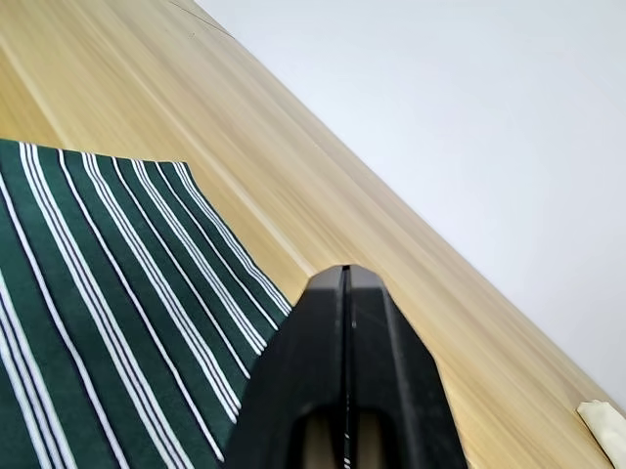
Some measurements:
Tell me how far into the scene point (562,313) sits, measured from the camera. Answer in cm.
Point (562,313) sits about 53.5cm away.

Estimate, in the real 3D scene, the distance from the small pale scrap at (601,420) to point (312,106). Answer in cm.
~73.1cm

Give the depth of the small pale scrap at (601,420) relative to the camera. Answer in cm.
Roughly 39.8cm.

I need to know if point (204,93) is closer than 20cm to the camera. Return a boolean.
False

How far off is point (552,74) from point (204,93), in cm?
Best guess: 53.1cm.

